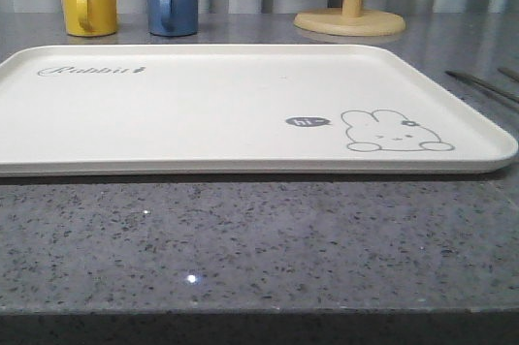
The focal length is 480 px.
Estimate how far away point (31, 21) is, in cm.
78.0
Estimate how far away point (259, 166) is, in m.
0.267
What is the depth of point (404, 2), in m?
0.823
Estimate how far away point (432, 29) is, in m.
0.788
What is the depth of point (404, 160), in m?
0.269
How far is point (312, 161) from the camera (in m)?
0.267
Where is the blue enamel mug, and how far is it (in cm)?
(174, 4), 59.7 cm
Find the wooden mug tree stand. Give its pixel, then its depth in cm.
(353, 19), 66.6 cm
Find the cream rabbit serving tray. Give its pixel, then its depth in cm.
(427, 123), 34.7 cm
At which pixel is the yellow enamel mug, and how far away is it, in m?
(90, 3), 0.591 m
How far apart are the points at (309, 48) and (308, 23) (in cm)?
16.2
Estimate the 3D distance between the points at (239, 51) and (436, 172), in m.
0.278
